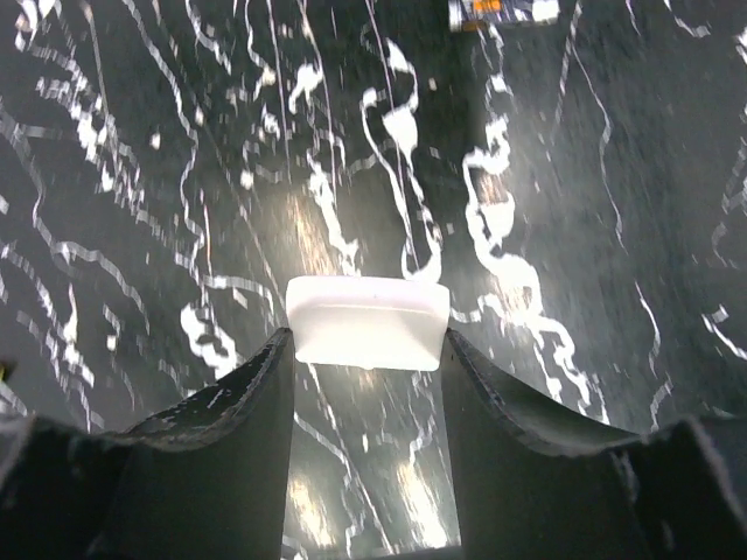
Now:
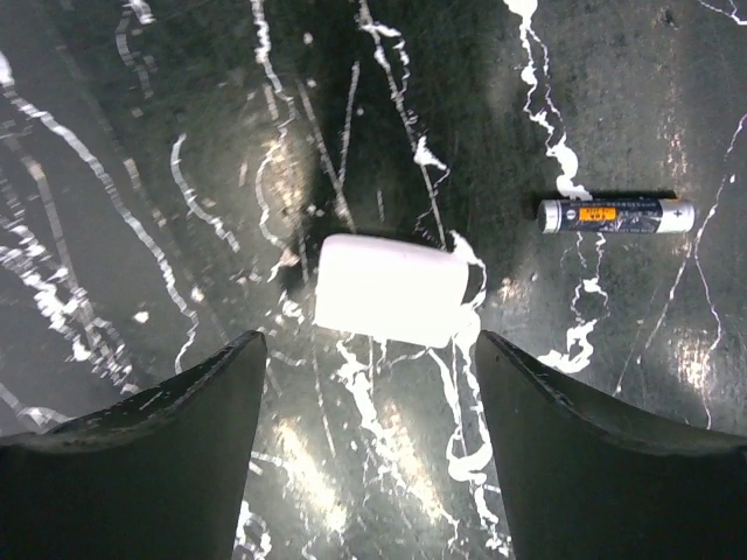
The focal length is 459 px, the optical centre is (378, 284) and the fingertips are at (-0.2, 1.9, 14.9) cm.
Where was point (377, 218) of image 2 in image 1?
[332, 36]
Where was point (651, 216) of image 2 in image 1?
[527, 5]
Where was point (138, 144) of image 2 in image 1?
out of view
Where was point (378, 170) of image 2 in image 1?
out of view
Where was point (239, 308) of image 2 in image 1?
[231, 128]
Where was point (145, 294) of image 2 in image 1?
[159, 119]
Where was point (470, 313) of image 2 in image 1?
[408, 115]
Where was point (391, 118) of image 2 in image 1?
out of view
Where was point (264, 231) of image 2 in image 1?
[250, 51]
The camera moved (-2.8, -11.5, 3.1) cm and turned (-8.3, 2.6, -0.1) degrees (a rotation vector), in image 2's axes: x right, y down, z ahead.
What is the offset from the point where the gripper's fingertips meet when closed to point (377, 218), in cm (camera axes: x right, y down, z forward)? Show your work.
Match in image 1: (332, 36)
Lens distortion: small
With the camera's turn undone = (332, 36) rotated by (8.3, -2.6, 0.1) degrees = (306, -60)
Parallax in y = -60 - 218 = -278 px
Pixels from centre = -60 - 284 = -344 px
Depth = (focal length * move down - pixels from centre * move ahead) / parallax = (459 * (-11.5) - (-344) * 3.1) / (-278) = (-5278.5 - (-1066.4)) / (-278) = -4212.1 / (-278) = 15.2 cm
Right of the camera = (x - centre x) * depth / focal length = (377 - 378) * 15.2 / 459 = 0.0 cm
Down from the camera = (y - centre y) * depth / focal length = (218 - 284) * 15.2 / 459 = -2.2 cm
Offset = (right, down, depth) - fingertips = (0.0, -2.2, 15.2) - (-0.2, 1.9, 14.9) = (0.2, -4.1, 0.3) cm
Between the fingers? no
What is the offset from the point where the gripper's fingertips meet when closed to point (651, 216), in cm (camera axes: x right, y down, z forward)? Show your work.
Match in image 1: (527, 5)
Lens distortion: small
With the camera's turn undone = (527, 5) rotated by (8.3, -2.6, 0.1) degrees = (520, -90)
Parallax in y = -90 - 216 = -306 px
Pixels from centre = -90 - 284 = -374 px
Depth = (focal length * move down - pixels from centre * move ahead) / parallax = (459 * (-11.5) - (-374) * 3.1) / (-306) = (-5278.5 - (-1159.4)) / (-306) = -4119.1 / (-306) = 13.5 cm
Right of the camera ≈ 8.2 cm
Down from the camera ≈ -2.0 cm
Offset = (right, down, depth) - fingertips = (8.2, -2.0, 13.5) - (-0.2, 1.9, 14.9) = (8.4, -3.9, -1.4) cm
Between the fingers? no
